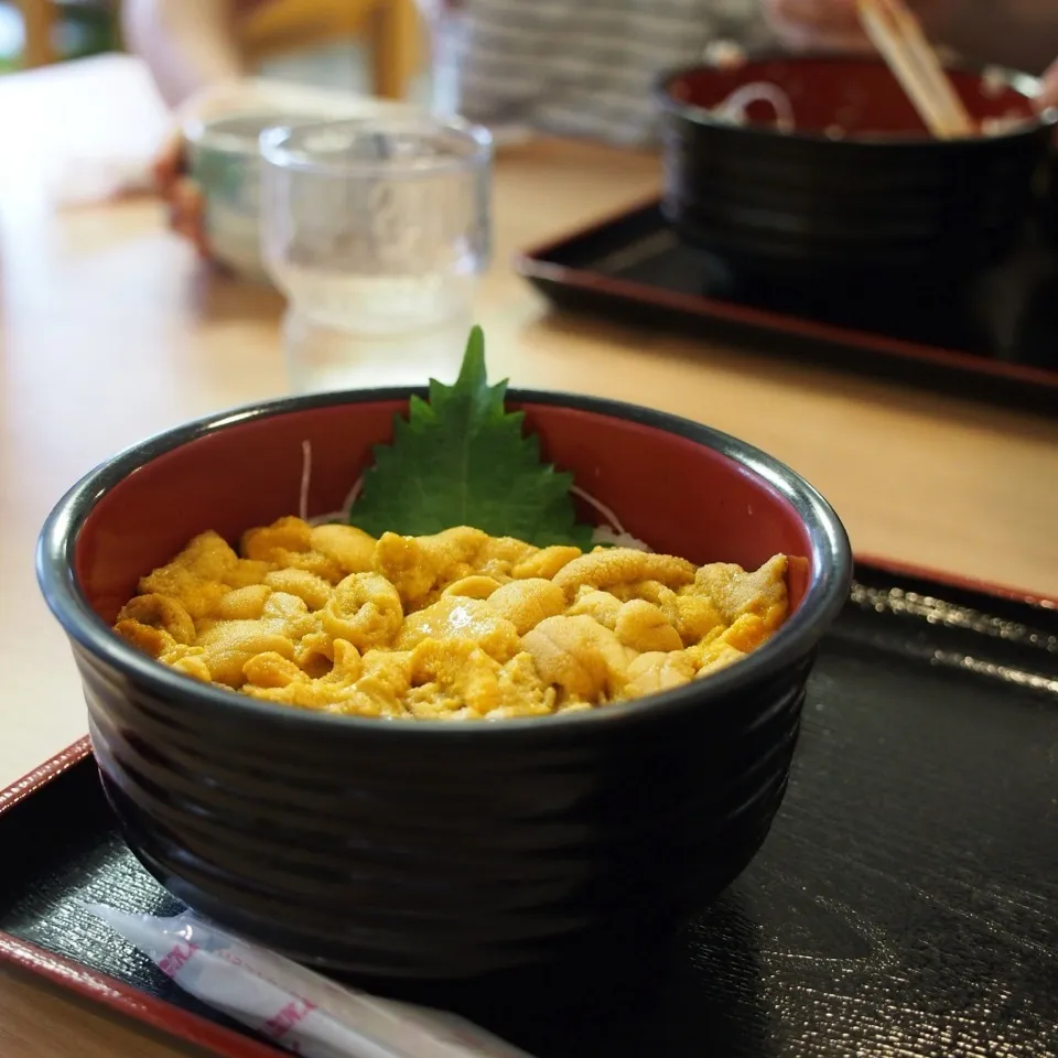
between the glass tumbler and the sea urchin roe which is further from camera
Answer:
the glass tumbler
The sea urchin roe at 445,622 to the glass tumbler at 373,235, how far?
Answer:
Around 26.6 cm.
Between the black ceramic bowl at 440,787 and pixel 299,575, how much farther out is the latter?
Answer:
8.5 cm behind.
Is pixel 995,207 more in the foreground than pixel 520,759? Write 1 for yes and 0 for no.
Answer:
0
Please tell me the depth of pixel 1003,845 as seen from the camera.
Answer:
Maybe 44.1 cm.
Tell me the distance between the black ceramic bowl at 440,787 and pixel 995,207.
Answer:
It's about 39.6 cm.
